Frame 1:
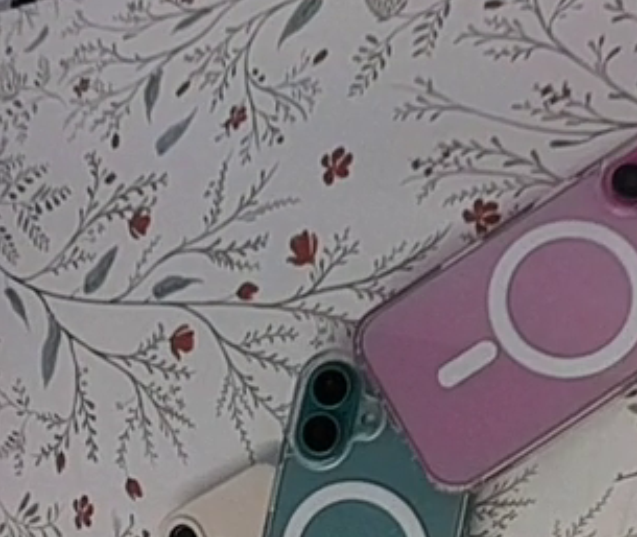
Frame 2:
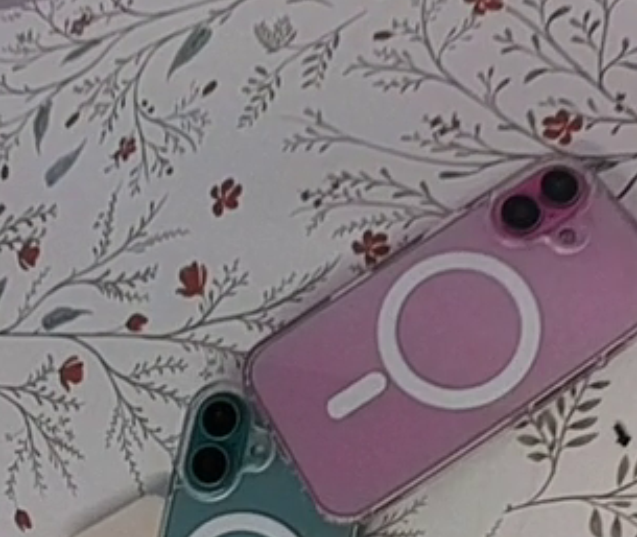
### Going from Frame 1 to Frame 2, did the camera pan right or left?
right

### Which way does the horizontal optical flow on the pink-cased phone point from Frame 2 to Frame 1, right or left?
right

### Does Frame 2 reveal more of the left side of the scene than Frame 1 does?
no

